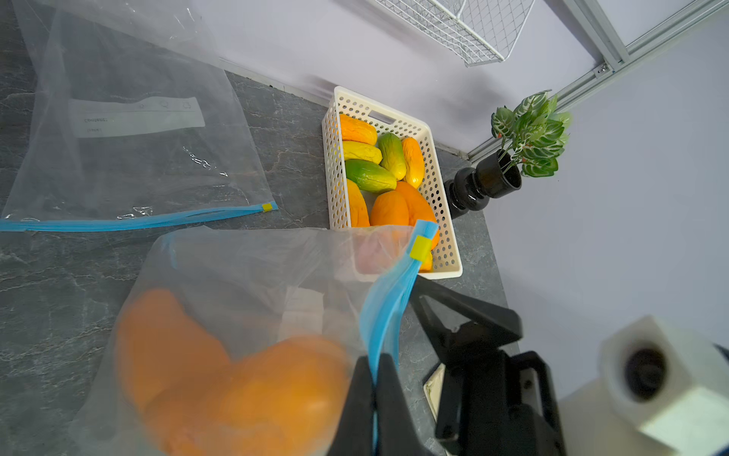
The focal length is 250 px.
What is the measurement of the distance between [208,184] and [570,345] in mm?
845

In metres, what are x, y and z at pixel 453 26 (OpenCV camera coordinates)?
(0.104, -0.224, 0.309)

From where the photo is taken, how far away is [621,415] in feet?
0.275

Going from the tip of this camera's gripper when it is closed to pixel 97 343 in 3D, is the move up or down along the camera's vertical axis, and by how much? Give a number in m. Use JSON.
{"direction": "down", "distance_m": 0.066}

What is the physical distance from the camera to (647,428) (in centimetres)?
7.7

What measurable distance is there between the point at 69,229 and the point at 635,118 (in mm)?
981

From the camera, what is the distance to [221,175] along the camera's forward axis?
1.262ft

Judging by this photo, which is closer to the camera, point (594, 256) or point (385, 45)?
point (385, 45)

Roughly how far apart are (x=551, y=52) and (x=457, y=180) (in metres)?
0.322

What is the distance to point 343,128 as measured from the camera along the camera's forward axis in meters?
0.491

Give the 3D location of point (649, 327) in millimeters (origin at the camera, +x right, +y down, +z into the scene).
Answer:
(93, 32, 84)

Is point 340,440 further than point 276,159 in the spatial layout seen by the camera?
No

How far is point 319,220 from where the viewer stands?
45.9 centimetres

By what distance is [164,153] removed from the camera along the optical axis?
356mm

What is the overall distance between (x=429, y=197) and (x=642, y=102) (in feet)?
1.656

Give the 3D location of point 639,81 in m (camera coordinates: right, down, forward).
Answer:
(0.603, -0.298, 0.566)

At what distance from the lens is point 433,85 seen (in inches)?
23.54

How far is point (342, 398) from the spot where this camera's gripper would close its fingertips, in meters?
0.144

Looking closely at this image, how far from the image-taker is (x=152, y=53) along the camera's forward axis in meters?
0.389

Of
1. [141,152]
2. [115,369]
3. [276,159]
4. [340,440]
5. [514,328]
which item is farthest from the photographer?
[276,159]

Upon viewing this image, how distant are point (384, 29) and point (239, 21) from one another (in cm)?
24.6

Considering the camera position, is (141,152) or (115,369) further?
(141,152)

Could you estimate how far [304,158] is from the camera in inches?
18.99

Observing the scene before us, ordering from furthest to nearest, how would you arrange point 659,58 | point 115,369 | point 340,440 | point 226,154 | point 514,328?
point 659,58
point 226,154
point 115,369
point 514,328
point 340,440

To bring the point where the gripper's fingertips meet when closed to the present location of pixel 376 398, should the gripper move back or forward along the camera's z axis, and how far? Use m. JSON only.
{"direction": "back", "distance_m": 0.019}

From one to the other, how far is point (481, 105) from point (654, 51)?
0.343m

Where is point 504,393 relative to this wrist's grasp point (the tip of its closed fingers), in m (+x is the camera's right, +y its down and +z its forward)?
(0.072, 0.033, 0.039)
